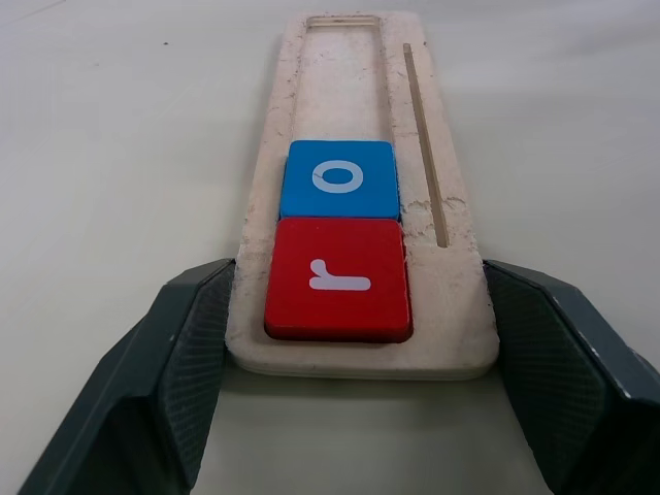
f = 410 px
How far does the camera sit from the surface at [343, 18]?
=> 18.1 centimetres
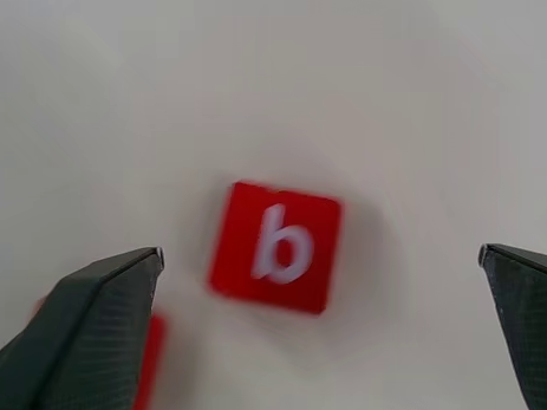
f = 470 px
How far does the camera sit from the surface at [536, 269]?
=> 7.9 centimetres
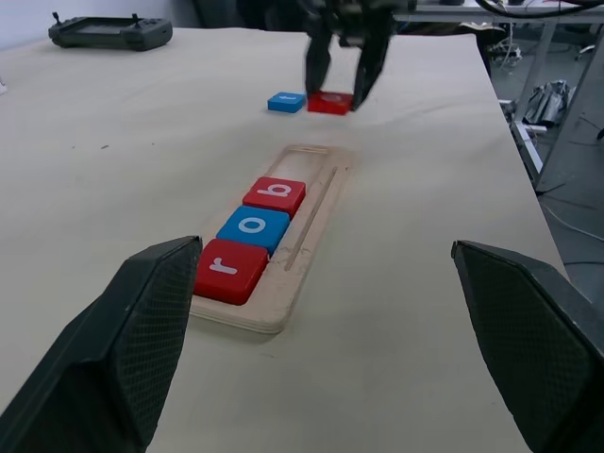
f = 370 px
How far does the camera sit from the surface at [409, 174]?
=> 26.7 centimetres
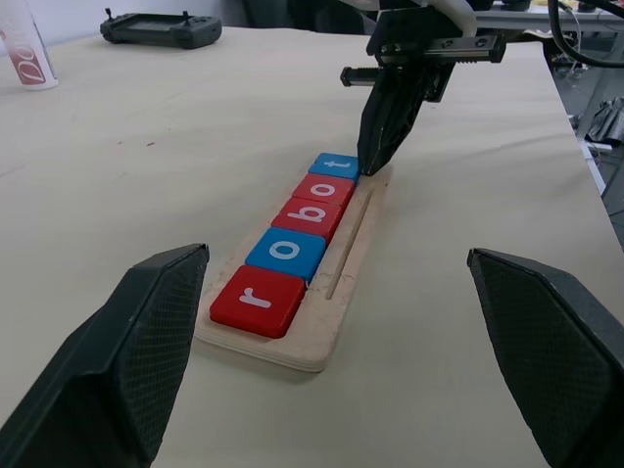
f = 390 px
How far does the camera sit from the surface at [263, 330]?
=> 15.4 centimetres
